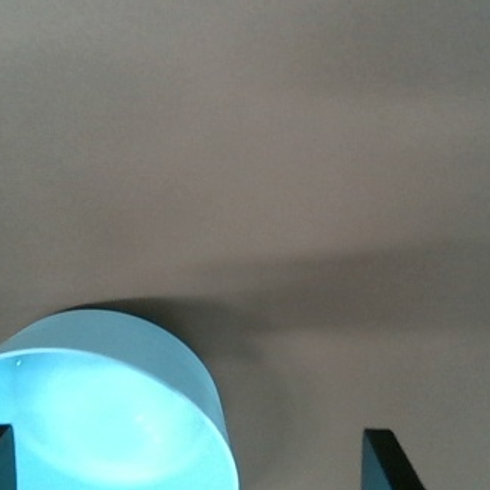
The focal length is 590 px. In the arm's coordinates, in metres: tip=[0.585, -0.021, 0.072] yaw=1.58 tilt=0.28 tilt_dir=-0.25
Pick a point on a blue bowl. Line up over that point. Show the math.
Blue bowl: pixel (86, 467)
Going straight down, the gripper lands at: (218, 302)
Error right in the image ≈ -0.064 m
Error up in the image ≈ -0.089 m
Image right, in the arm's axes = (cos(yaw), sin(yaw)) = (cos(1.58), sin(1.58)) = (-0.009, 1.000)
Image up, in the arm's axes = (-sin(yaw), cos(yaw)) = (-1.000, -0.009)
Move = error right × image right + error up × image up = -0.064 × (-0.009, 1.000) + (-0.089) × (-1.000, -0.009) = (0.090, -0.063) m
Goal = tip + move = (0.585, -0.021) + (0.090, -0.063) = (0.675, -0.084) m
Length of the move = √(0.090² + (-0.063)²) = 0.110 m
Lined up already (within 0.02 m)? 0.110 ≥ 0.02, so no
